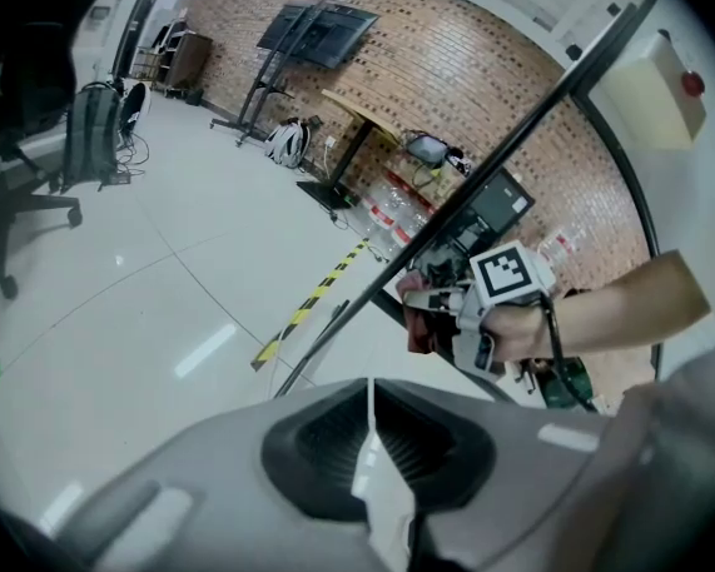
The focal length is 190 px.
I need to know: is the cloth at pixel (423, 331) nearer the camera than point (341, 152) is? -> Yes.
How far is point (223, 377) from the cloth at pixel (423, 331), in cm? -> Straight line: 47.2 cm.
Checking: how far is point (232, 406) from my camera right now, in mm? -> Somewhere near 354 mm.
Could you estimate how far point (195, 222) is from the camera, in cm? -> Approximately 59.0 cm.
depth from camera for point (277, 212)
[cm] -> 93.0 cm from the camera.
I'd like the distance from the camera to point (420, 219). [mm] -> The camera is 1185 mm from point (420, 219).
